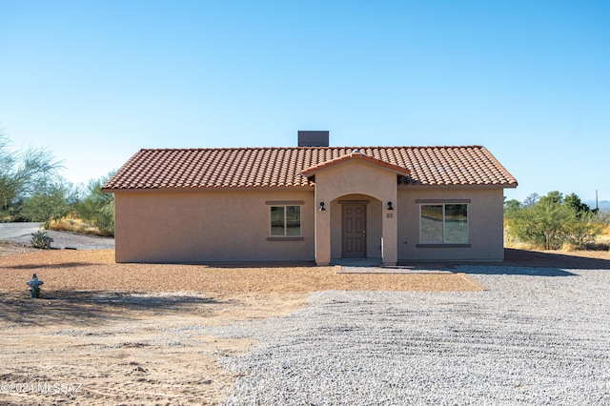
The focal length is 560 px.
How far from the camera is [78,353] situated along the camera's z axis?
24.1 feet

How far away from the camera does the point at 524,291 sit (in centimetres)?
1322

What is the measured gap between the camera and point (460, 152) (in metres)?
23.2

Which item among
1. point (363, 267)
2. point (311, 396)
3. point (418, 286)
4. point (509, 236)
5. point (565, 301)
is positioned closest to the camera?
point (311, 396)

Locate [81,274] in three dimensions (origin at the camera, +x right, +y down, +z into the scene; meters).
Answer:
(-6.94, 2.20, 17.47)

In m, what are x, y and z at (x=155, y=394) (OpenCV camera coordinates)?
(-1.49, 1.91, 5.64)

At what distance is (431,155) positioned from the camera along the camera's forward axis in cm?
2289

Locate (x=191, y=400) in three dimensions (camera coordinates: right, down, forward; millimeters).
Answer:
(-1109, 1926, 5480)

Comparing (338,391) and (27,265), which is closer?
(338,391)

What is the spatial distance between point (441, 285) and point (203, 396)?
389 inches

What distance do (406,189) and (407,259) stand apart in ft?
8.41

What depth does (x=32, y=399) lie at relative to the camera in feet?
17.4

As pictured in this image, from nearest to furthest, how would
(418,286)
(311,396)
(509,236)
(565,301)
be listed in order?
1. (311,396)
2. (565,301)
3. (418,286)
4. (509,236)

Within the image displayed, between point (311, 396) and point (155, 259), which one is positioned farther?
point (155, 259)

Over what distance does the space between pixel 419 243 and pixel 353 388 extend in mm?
14820

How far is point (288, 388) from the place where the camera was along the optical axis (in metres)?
5.87

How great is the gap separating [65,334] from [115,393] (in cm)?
360

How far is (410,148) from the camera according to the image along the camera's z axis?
23.9 m

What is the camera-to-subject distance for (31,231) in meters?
37.7

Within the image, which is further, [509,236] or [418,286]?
[509,236]

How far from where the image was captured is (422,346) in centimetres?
777

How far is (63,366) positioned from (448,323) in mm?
5887

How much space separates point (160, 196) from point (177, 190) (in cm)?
77
